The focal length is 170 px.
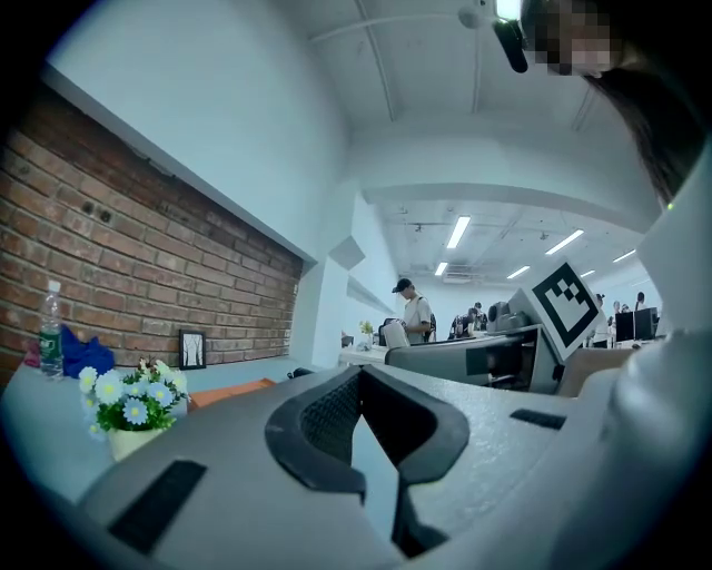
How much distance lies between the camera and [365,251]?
1448 mm

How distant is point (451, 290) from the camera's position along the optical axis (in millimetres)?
4796

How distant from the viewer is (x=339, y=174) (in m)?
1.405

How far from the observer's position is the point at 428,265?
5022 mm

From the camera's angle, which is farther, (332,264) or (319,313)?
(332,264)

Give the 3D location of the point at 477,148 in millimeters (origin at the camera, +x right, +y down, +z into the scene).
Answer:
(1101, -1238, 1087)

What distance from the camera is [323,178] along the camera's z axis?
1.149 metres

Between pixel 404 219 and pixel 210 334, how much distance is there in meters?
3.377

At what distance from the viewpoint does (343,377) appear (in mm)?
88

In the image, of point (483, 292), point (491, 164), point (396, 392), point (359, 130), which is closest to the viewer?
point (396, 392)

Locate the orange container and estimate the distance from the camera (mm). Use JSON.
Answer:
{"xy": [228, 391], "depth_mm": 316}

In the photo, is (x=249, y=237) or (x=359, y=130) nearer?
(x=249, y=237)

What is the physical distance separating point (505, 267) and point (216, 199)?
253.55 inches

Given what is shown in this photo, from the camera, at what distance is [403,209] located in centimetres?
288.4

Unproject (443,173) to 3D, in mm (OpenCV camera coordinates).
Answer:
(706, -911, 1146)

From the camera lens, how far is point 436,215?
2.910 metres

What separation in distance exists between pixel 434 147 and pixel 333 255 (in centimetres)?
137.7

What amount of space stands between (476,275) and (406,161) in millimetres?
4673
